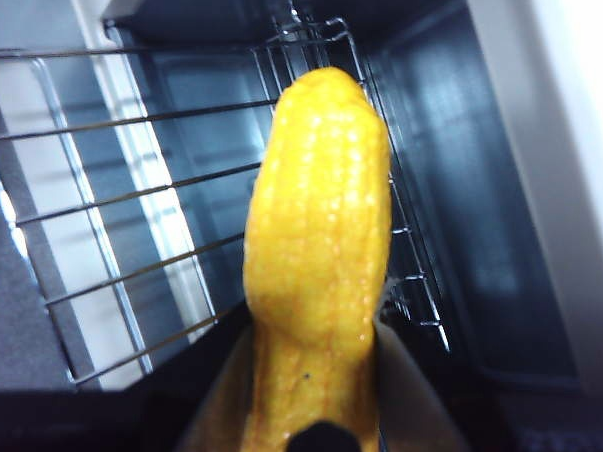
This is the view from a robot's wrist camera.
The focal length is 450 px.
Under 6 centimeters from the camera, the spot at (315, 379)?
No.
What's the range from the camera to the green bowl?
Not in the image.
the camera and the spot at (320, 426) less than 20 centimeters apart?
Yes.
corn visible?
Yes.
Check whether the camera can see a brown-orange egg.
No.
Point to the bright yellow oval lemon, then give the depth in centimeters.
No bright yellow oval lemon in this image.
